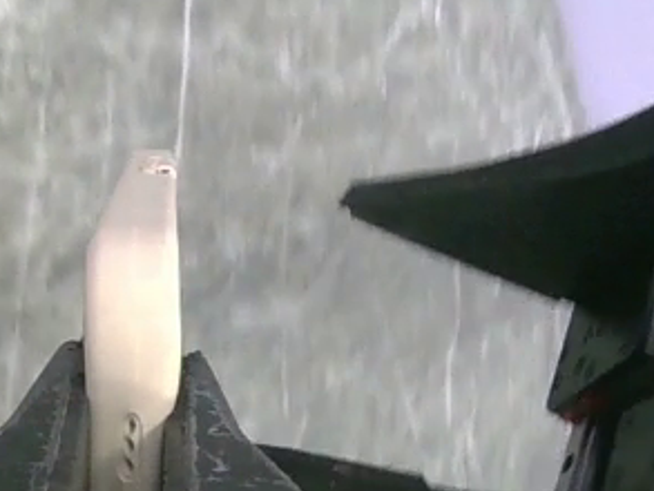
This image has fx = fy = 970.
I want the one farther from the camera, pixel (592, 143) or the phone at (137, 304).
The farther one is pixel (592, 143).
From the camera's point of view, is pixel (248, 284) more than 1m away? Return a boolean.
False
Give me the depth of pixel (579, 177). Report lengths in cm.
About 26.4cm.
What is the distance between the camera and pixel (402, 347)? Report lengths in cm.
Its depth is about 55.4cm.
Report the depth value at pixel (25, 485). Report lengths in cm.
Close to 8.7cm.
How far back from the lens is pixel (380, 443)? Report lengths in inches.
Its depth is about 20.6in.
